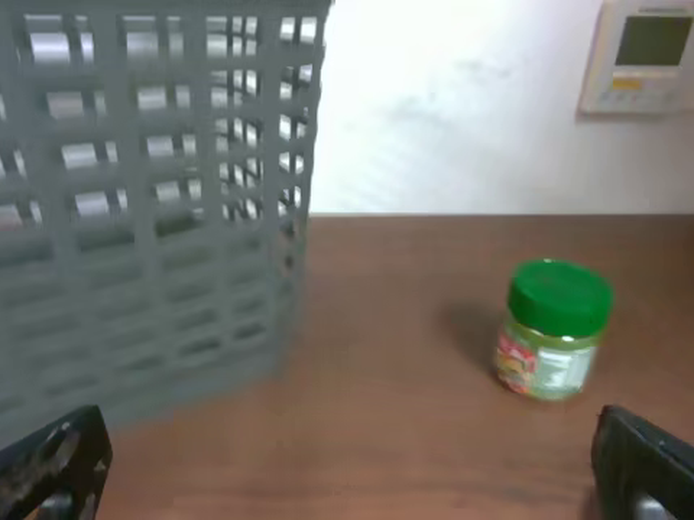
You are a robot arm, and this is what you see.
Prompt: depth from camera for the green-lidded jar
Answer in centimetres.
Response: It's roughly 30.5 cm from the lens.

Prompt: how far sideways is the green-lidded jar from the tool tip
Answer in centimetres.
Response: Close to 13.2 cm to the right.

